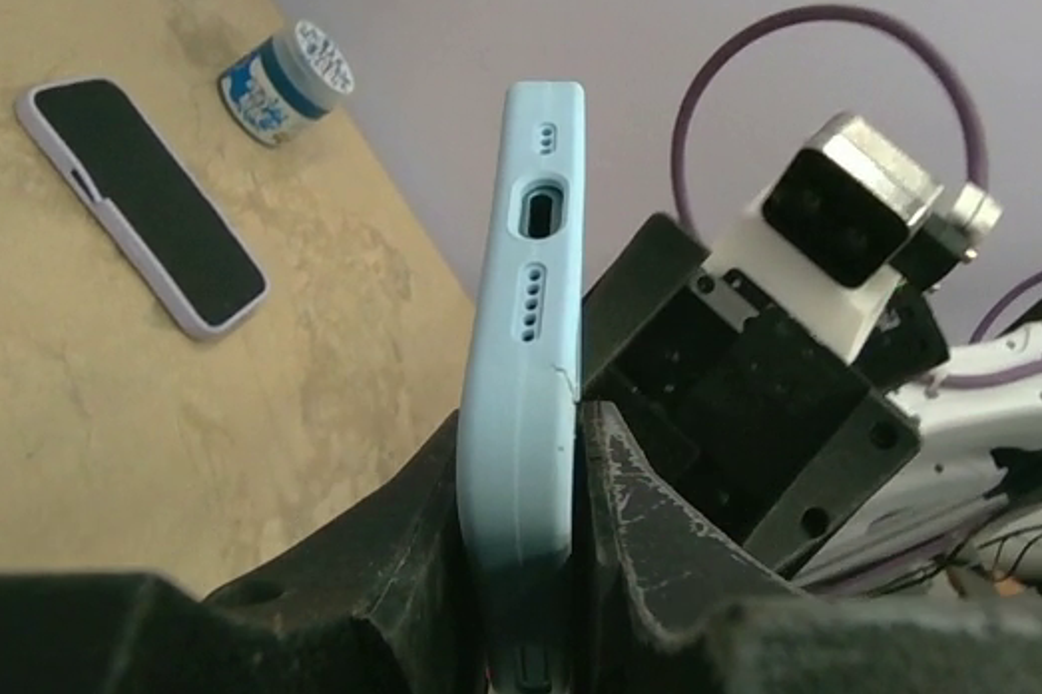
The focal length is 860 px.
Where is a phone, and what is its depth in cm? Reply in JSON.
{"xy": [96, 138], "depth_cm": 43.8}
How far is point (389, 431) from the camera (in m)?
0.570
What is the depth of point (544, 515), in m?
0.091
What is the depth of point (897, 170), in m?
0.257
